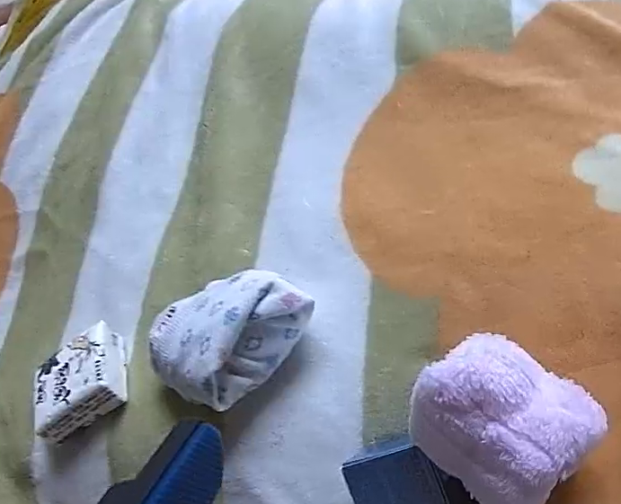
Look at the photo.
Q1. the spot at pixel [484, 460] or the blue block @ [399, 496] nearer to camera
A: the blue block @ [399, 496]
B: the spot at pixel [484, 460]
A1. B

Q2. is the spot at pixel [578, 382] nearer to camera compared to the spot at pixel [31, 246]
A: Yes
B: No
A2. A

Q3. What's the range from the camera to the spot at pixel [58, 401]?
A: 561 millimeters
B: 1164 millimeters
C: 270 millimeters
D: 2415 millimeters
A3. C

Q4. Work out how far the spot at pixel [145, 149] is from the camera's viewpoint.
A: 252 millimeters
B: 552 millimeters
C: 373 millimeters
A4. C

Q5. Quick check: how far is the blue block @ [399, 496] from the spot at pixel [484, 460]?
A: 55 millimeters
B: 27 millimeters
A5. A

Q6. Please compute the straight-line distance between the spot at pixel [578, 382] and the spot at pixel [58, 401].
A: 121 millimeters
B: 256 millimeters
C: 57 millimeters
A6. B

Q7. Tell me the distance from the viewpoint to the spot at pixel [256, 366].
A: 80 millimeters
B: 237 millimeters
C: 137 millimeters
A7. B

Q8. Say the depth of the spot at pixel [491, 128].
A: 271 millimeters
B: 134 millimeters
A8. A

